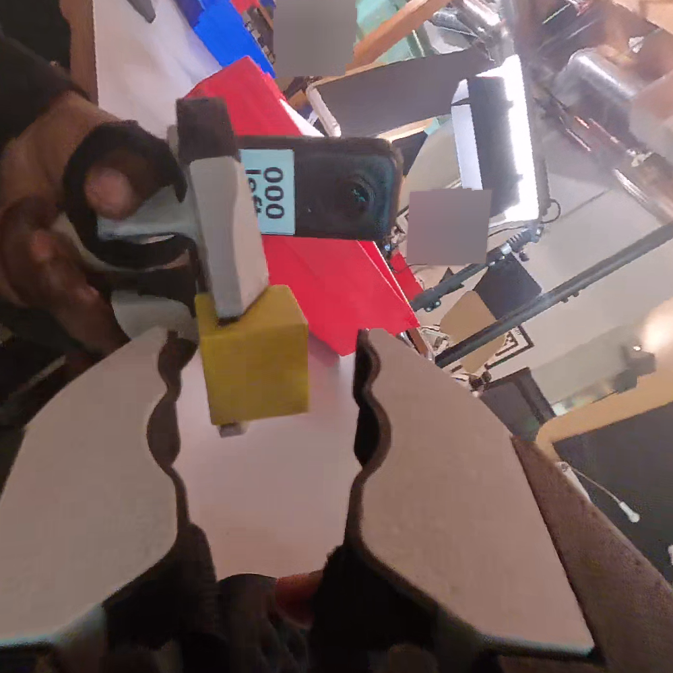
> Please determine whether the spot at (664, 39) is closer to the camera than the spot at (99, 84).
No.
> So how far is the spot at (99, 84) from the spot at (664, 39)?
522.2 cm.
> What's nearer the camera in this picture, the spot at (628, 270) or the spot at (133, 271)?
The spot at (133, 271).
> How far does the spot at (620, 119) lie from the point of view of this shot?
477.7 cm.
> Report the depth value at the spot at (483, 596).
6.8 cm.
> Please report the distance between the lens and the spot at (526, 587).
7.0 cm.
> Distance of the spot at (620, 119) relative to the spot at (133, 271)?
538.0 cm.
